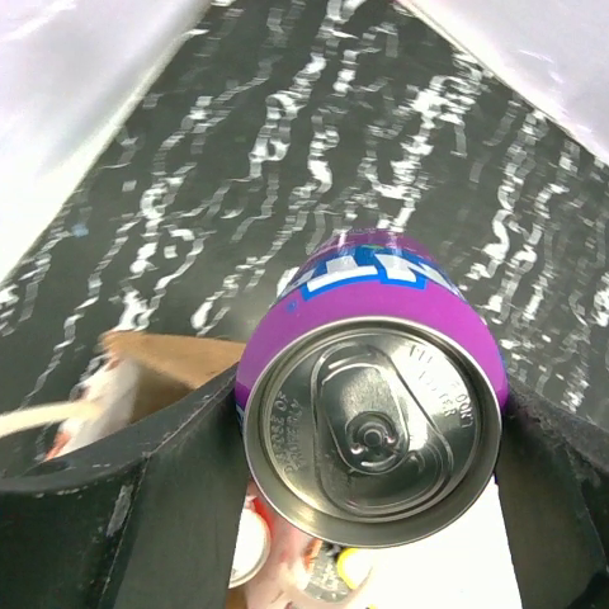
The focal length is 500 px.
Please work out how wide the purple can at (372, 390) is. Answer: 6.3 centimeters
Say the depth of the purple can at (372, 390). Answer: 10.2 centimeters
